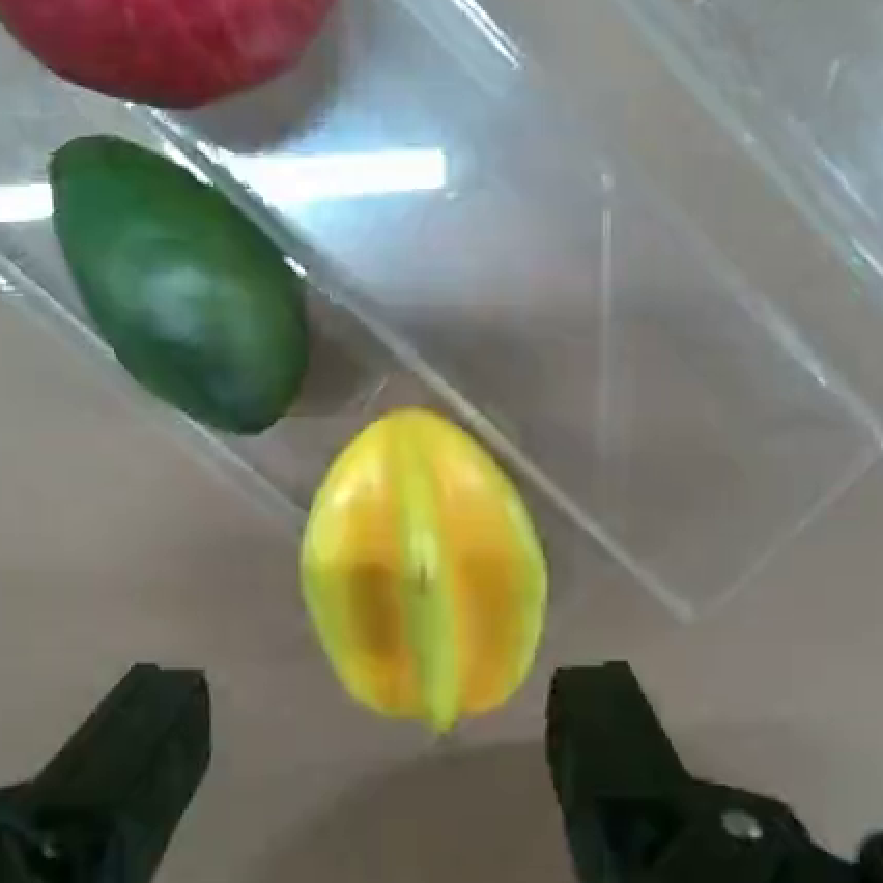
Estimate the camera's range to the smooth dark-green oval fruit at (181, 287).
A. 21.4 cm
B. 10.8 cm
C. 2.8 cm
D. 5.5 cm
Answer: A. 21.4 cm
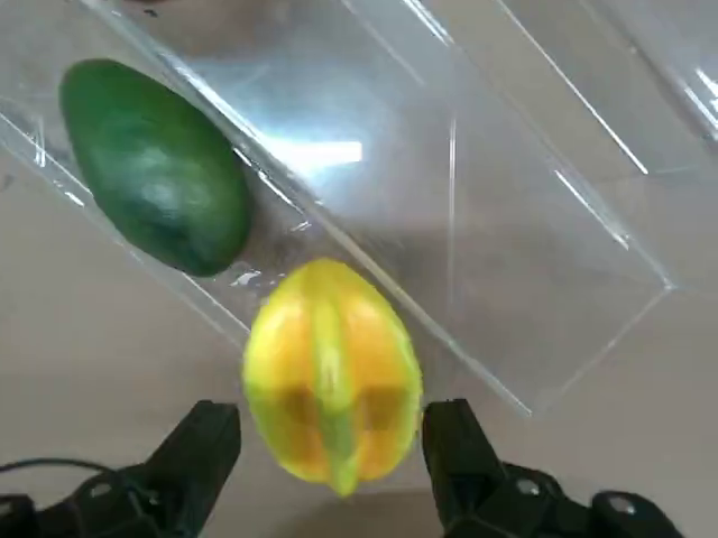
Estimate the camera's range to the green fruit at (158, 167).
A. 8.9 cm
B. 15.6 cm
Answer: B. 15.6 cm
